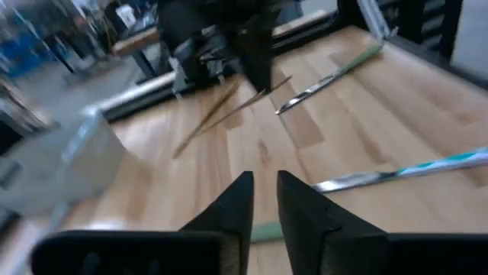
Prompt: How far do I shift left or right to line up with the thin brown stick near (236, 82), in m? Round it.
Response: Left: 0.03 m.

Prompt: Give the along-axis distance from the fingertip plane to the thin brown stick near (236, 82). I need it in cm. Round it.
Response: 44 cm.

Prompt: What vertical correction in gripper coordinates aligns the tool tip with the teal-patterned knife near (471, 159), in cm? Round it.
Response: Down: 4 cm.

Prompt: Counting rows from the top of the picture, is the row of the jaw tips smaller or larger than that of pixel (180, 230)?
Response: Smaller.

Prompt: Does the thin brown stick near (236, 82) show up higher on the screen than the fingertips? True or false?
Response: True.

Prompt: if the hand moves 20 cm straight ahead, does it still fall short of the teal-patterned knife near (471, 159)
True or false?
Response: False.

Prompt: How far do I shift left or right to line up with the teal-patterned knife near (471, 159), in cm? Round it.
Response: Right: 20 cm.

